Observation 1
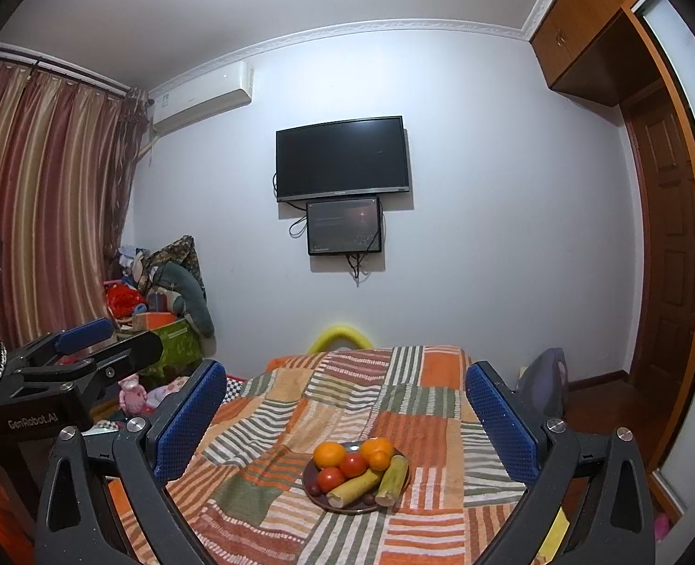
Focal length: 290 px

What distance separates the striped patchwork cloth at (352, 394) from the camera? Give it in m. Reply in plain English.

Approximately 0.73 meters.

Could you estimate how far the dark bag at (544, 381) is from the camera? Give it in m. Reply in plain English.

About 1.20 meters from the camera.

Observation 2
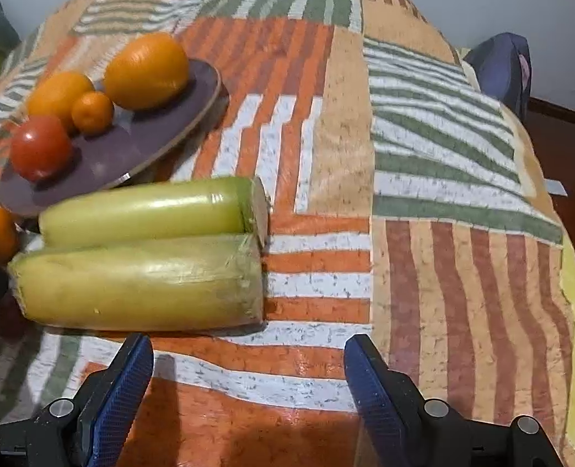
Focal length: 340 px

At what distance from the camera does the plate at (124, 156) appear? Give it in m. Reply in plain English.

I'd estimate 0.21 meters.

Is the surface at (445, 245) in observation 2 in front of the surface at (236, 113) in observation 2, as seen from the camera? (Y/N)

Y

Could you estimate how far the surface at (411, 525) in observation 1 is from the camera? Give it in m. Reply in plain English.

Around 0.30 meters.

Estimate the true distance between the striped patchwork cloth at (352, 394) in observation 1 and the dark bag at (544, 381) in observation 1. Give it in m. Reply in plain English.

I'd say 1.16 meters.

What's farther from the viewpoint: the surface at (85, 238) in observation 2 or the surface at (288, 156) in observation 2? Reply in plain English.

I think the surface at (288, 156) in observation 2.

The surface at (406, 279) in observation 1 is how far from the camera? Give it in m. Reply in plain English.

Depth: 1.52 meters.

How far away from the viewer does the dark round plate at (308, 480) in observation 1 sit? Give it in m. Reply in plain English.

The depth is 0.42 meters.

